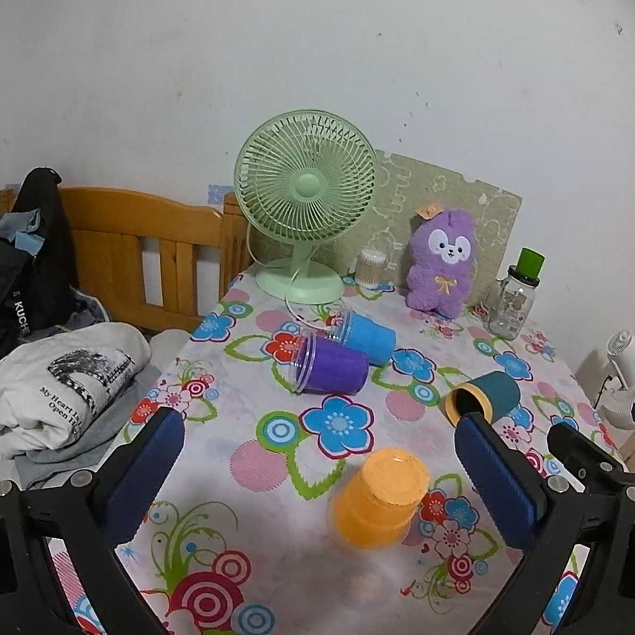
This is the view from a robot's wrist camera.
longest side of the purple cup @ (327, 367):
9.2 centimeters
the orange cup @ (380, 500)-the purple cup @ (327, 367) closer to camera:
the orange cup
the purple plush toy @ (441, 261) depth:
58.7 centimeters
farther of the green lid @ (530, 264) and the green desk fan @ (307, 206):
the green lid
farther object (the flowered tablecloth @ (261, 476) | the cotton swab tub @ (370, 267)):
the cotton swab tub
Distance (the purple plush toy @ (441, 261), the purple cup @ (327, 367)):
36.5 centimeters
